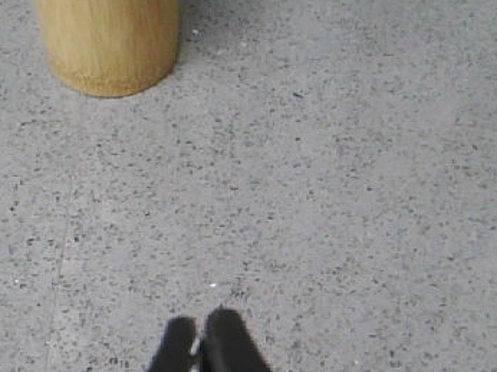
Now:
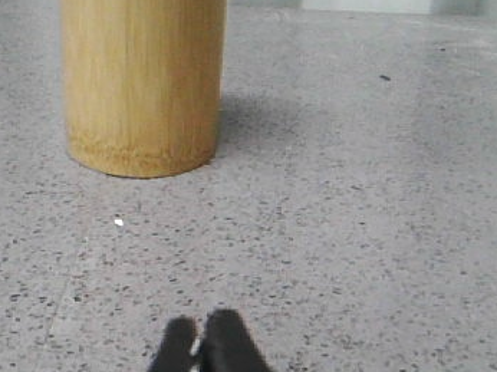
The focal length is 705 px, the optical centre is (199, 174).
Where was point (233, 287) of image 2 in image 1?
[193, 219]
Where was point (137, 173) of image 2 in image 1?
[111, 93]
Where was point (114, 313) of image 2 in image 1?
[105, 252]
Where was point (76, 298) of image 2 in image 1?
[76, 238]
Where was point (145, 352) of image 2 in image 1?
[130, 287]
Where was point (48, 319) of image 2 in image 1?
[57, 261]
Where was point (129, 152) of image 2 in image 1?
[103, 80]
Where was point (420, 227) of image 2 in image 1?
[343, 140]
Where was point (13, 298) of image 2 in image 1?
[29, 242]
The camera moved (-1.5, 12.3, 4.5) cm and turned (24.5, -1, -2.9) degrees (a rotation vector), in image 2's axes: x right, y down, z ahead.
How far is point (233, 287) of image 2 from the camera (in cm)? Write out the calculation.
Same point in image 1: (193, 219)
Lens distortion: small
Corrected for the turn = (193, 219) rotated by (-24.5, 1, 2.9) degrees = (195, 551)
Shift in y = 551 - 287 = 264 px
Pixels from centre = 551 - 174 = 377 px
Depth = (focal length × move down - pixels from centre × move ahead) / shift = (705 × 12.3 - 377 × 4.5) / 264 = (8671.5 - 1696.5) / 264 = 6975 / 264 = 26.4 cm
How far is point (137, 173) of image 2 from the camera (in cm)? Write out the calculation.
Same point in image 1: (111, 93)
Lens distortion: small
Corrected for the turn = (111, 93) rotated by (-24.5, 1, 2.9) degrees = (117, 398)
Shift in y = 398 - 173 = 225 px
Pixels from centre = 398 - 174 = 224 px
Depth = (focal length × move down - pixels from centre × move ahead) / shift = (705 × 12.3 - 224 × 4.5) / 225 = (8671.5 - 1008) / 225 = 7663.5 / 225 = 34.1 cm
